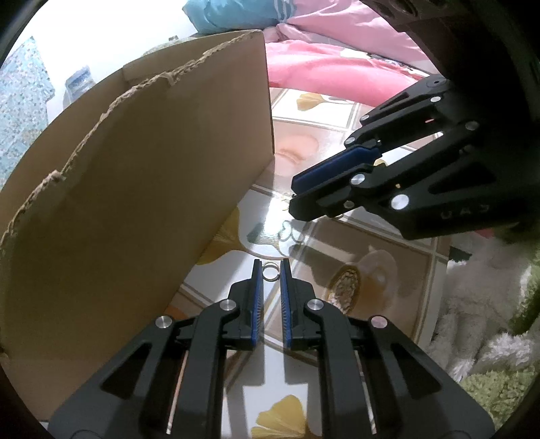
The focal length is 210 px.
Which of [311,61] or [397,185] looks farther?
[311,61]

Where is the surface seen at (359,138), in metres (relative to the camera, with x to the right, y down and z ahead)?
(0.053, -0.046, 0.111)

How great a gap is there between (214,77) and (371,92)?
234 millimetres

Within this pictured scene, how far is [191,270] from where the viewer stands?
13.3 cm

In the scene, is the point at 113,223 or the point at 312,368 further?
the point at 312,368

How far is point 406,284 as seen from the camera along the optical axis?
0.376 feet

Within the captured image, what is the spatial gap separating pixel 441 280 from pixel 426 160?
0.107m

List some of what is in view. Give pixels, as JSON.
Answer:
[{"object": "small ring", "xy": [271, 271]}]

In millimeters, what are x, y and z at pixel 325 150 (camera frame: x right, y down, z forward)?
(51, -61, 184)

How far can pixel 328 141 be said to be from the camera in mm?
190

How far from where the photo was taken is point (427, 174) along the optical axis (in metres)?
0.065

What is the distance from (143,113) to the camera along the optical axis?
0.061 metres

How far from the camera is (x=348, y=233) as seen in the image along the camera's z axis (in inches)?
5.56

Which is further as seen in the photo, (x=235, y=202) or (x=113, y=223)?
(x=235, y=202)

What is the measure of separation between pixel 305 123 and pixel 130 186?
0.622ft

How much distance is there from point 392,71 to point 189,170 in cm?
36.5

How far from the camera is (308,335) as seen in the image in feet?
0.214

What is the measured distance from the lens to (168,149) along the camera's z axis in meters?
0.080
